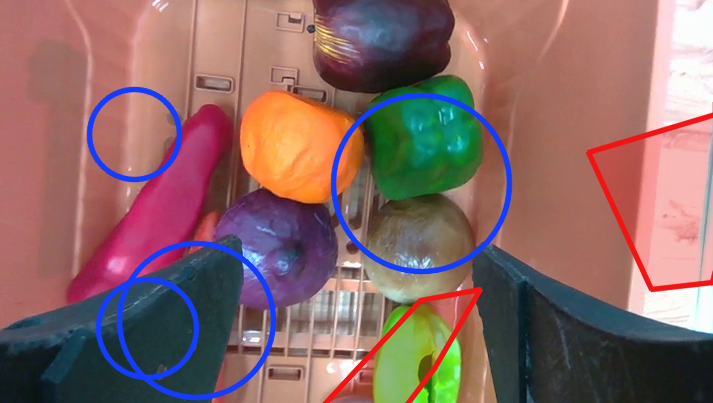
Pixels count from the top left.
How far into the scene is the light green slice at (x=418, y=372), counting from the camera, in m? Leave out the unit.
0.258
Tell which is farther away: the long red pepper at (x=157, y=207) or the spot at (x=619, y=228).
long red pepper at (x=157, y=207)
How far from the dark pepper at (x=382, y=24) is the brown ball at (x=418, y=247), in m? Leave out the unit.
0.135
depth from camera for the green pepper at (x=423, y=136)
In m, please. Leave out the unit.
0.215
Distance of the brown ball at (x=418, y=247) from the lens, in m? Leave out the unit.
0.270
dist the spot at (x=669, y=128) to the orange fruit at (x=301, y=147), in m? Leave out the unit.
0.317
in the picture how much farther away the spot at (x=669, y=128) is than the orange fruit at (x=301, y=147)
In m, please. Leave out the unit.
0.118
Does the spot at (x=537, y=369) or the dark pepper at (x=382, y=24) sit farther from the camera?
dark pepper at (x=382, y=24)
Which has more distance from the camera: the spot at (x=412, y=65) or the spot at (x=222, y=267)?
spot at (x=412, y=65)
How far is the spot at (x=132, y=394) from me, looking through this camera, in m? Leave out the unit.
0.085
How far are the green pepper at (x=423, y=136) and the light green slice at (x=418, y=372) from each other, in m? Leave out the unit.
0.145
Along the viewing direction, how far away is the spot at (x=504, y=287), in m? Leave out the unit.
0.108
